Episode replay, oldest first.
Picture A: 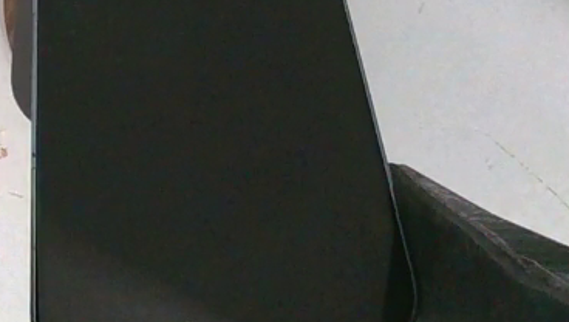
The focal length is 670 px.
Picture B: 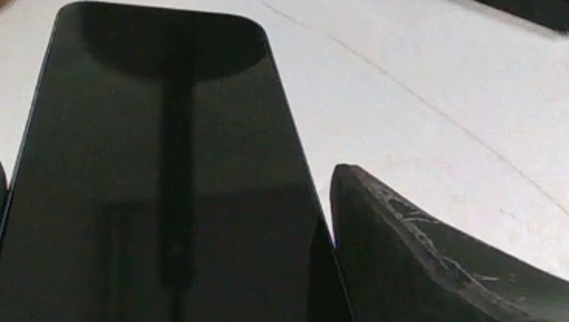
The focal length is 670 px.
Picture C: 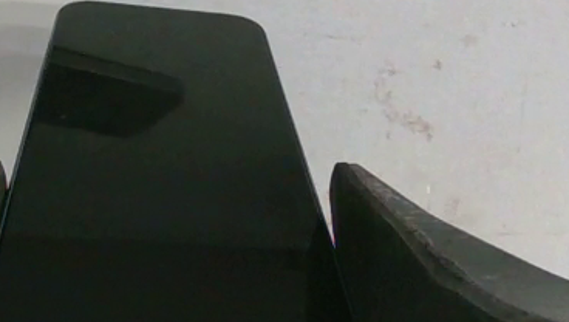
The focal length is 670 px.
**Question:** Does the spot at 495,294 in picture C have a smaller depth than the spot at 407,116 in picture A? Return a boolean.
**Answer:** true

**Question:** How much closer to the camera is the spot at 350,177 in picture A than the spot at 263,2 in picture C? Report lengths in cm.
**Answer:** 12.6 cm

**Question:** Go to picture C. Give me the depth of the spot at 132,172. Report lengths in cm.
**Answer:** approximately 14.7 cm

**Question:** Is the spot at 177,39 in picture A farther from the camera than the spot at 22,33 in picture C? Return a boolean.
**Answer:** false

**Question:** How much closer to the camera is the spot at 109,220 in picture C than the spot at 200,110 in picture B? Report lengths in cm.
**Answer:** 3.5 cm

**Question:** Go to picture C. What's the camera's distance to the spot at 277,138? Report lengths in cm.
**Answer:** approximately 16.9 cm

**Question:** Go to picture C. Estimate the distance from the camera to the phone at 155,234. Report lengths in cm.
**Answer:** approximately 13.5 cm

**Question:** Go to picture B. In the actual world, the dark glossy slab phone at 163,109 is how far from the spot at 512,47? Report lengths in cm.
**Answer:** approximately 23.7 cm

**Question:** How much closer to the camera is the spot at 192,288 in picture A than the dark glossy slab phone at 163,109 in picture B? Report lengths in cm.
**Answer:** 4.4 cm

